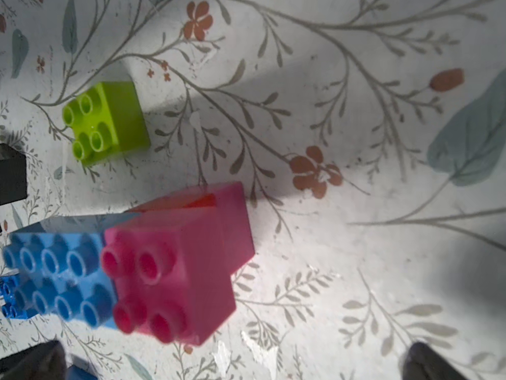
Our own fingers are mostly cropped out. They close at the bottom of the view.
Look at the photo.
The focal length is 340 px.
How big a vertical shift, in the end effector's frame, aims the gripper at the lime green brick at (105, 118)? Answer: up 1.4in
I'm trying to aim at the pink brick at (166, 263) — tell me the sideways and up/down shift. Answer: left 0.8in, up 1.0in
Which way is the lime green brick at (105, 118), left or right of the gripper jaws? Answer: left
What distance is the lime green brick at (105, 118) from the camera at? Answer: approx. 6.2in
